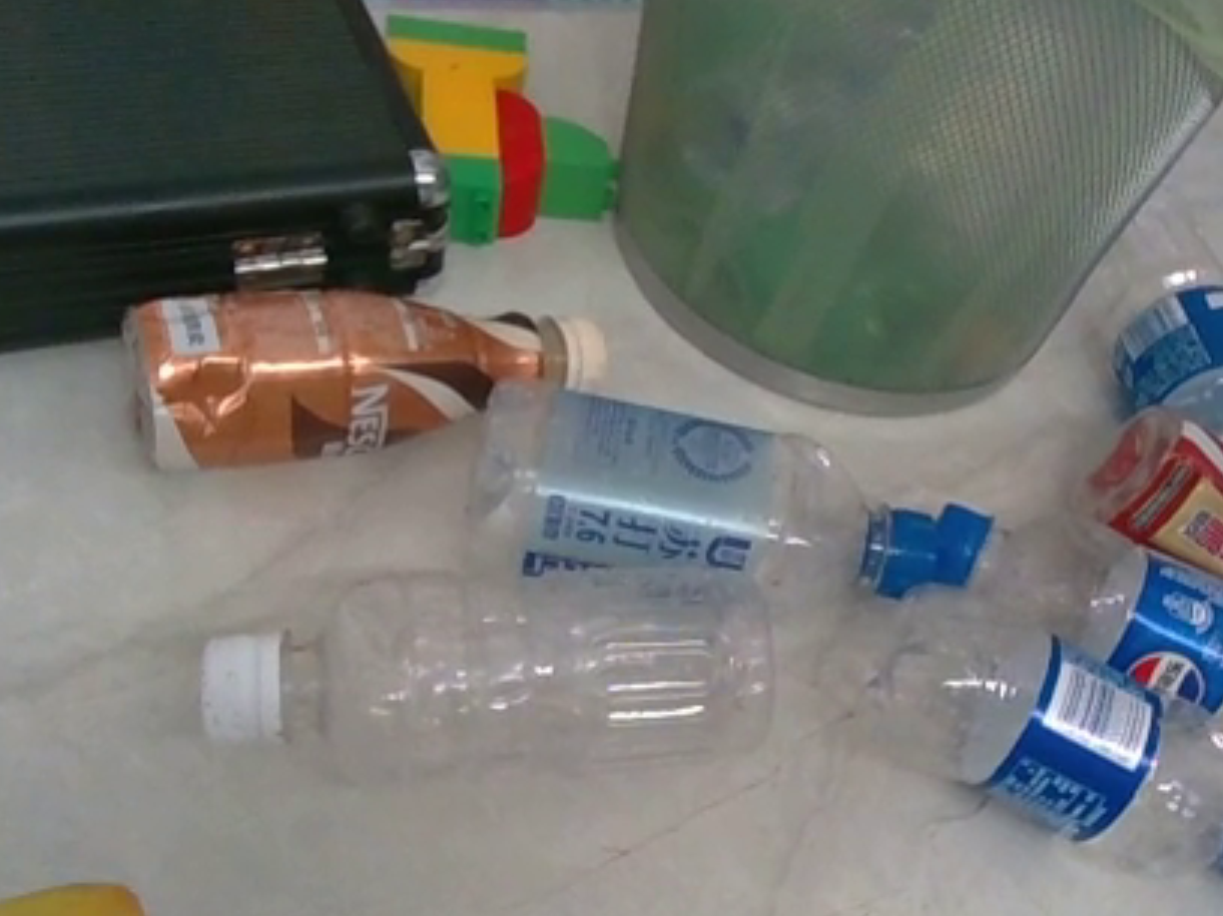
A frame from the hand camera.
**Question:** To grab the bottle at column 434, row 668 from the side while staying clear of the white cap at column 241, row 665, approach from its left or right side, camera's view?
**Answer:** Right

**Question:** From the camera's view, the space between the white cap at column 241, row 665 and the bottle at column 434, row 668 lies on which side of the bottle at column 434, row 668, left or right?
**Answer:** Left

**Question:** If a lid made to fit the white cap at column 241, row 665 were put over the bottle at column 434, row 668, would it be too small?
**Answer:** Yes

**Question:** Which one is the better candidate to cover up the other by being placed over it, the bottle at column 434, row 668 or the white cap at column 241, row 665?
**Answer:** The bottle

